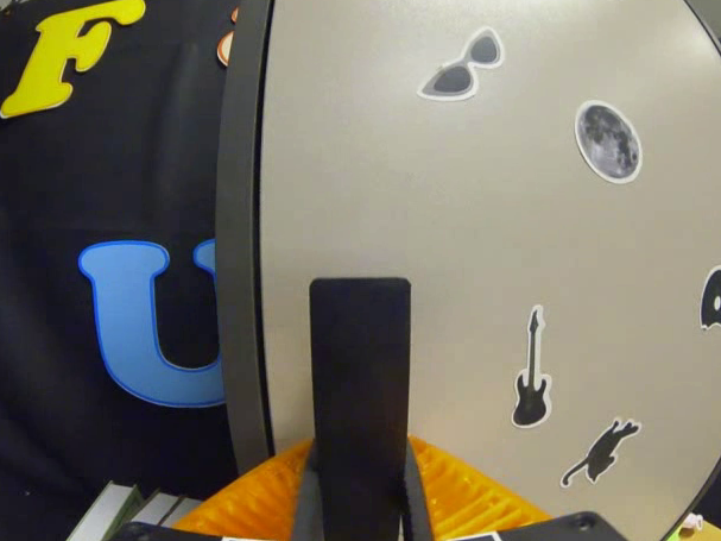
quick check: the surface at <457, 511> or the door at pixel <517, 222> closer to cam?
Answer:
Going with the surface at <457, 511>.
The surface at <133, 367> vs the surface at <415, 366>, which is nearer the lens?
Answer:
Looks like the surface at <415, 366>.
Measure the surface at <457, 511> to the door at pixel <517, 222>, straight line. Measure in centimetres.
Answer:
Roughly 12.4 centimetres.
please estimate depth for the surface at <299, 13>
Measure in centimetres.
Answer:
14.1 centimetres.
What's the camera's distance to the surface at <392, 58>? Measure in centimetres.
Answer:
That's 14.4 centimetres.
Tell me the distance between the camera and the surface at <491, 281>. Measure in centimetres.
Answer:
Somewhere near 15.0 centimetres.
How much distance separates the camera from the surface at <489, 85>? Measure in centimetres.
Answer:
Roughly 14.7 centimetres.
